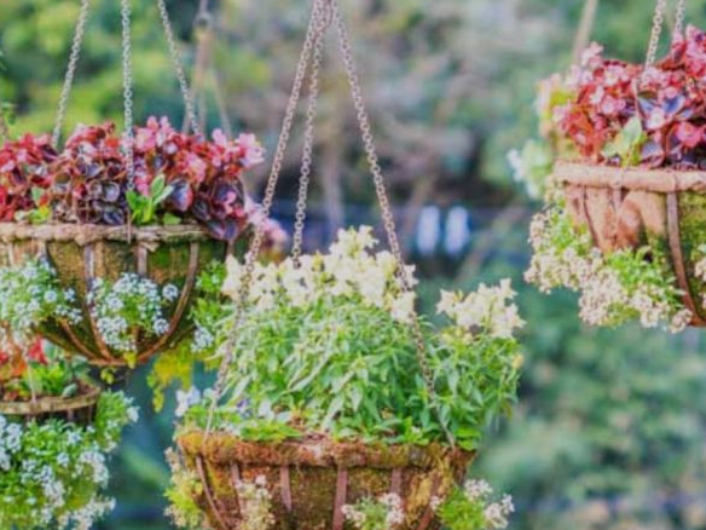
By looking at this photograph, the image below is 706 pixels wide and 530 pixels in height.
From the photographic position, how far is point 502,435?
1052 centimetres

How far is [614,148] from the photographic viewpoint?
324 cm

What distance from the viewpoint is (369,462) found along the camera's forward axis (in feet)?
9.84

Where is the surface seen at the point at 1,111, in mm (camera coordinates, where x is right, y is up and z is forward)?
(-639, 278, 3732)

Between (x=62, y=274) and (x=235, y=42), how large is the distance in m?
6.88

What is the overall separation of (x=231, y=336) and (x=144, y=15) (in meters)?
6.21

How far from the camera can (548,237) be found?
3.40 m

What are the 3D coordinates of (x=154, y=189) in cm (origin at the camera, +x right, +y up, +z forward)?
(-32, 12, 333)

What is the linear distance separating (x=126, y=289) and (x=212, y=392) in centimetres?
31

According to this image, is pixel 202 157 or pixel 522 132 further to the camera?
pixel 522 132

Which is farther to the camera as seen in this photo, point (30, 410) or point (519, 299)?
point (519, 299)

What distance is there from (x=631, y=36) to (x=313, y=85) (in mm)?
7835

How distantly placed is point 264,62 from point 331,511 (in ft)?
23.3

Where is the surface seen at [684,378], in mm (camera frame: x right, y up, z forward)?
(1637, -558, 10235)

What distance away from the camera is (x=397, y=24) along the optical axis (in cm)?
1030

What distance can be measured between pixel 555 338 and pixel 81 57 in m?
2.84

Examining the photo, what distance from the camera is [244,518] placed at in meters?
3.06

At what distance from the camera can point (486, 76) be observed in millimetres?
10582

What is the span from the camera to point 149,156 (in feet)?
11.1

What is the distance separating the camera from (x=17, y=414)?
3.44 meters

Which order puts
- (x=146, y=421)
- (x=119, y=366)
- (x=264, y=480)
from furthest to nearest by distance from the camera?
(x=146, y=421)
(x=119, y=366)
(x=264, y=480)

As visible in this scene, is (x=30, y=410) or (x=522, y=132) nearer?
(x=30, y=410)

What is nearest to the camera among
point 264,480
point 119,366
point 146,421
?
point 264,480
